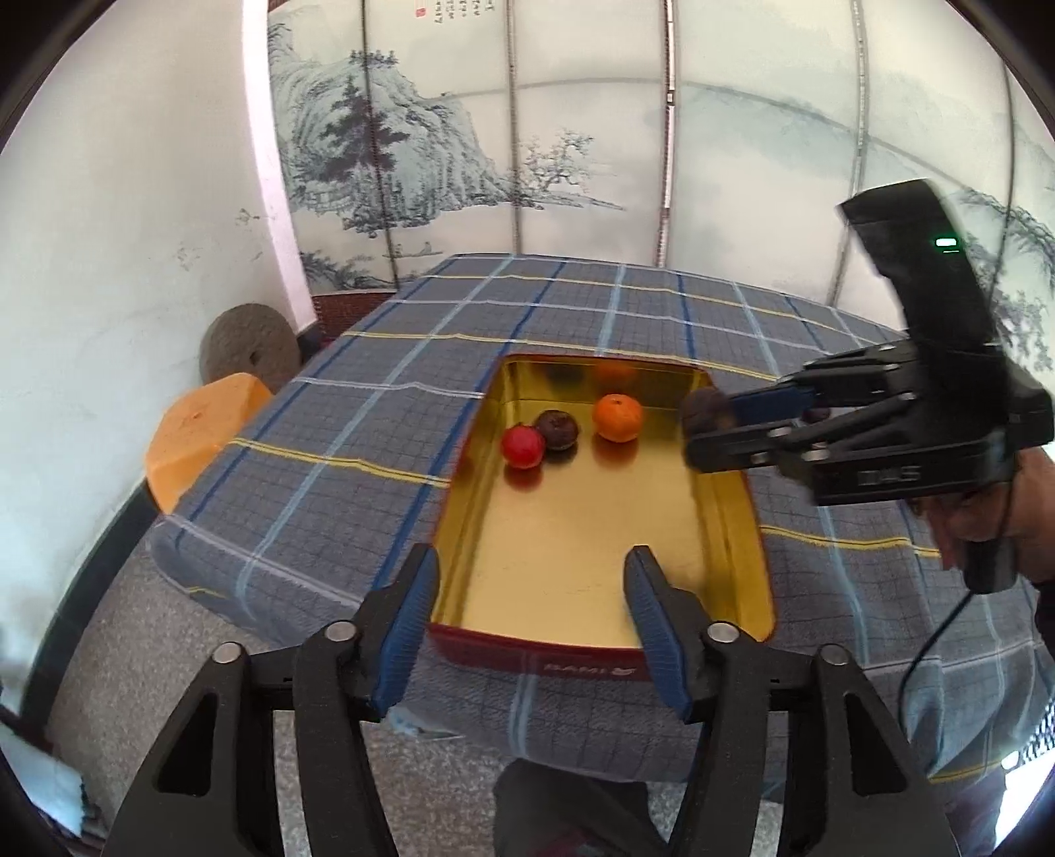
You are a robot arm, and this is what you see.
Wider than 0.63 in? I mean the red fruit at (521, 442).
yes
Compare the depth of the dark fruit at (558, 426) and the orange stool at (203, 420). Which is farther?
orange stool
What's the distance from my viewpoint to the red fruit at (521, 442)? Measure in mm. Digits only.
290
